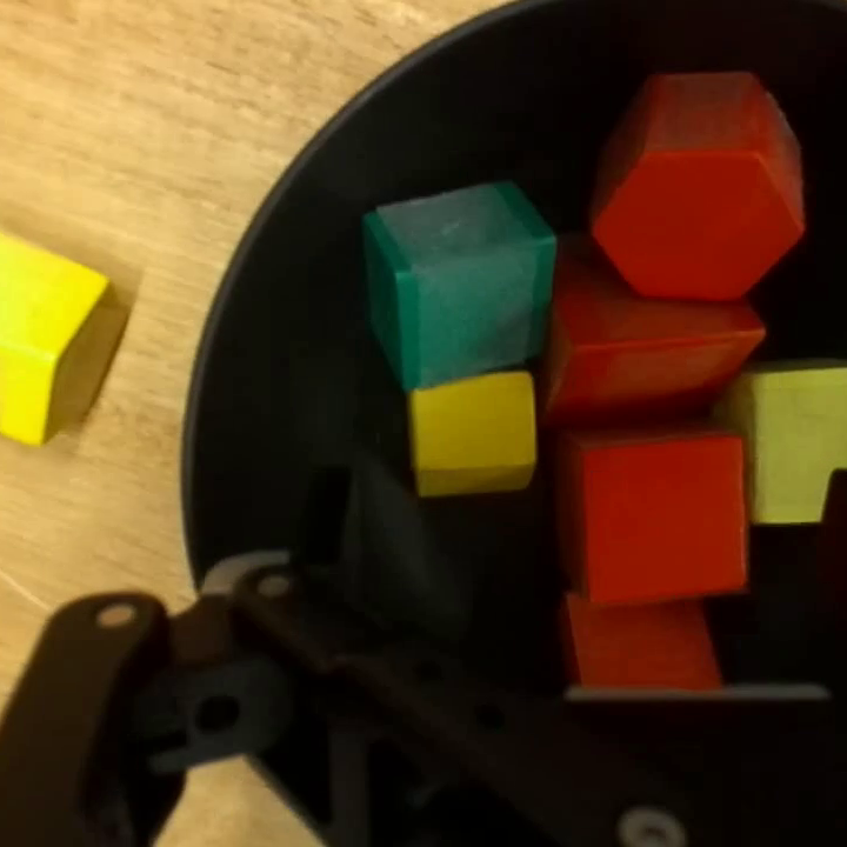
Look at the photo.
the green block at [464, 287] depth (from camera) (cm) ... 17.1
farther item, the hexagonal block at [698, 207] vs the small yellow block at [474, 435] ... small yellow block
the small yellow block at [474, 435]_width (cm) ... 2.8
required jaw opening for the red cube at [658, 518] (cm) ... 4.1
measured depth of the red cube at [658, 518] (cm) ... 18.1
